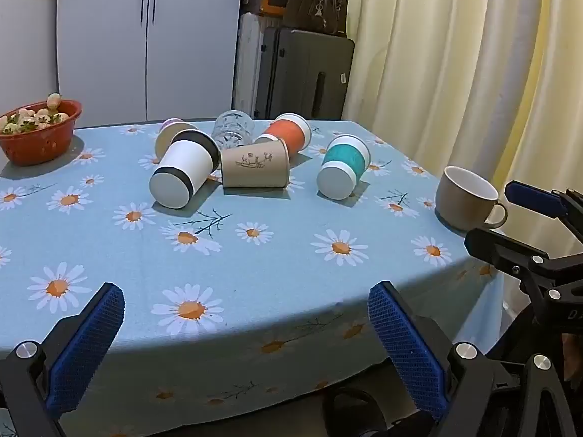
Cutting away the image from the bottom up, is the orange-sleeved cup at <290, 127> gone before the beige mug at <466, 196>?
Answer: no
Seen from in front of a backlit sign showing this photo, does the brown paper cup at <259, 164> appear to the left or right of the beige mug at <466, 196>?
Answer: left
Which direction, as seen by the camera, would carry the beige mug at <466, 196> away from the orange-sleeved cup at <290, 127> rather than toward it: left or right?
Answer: right
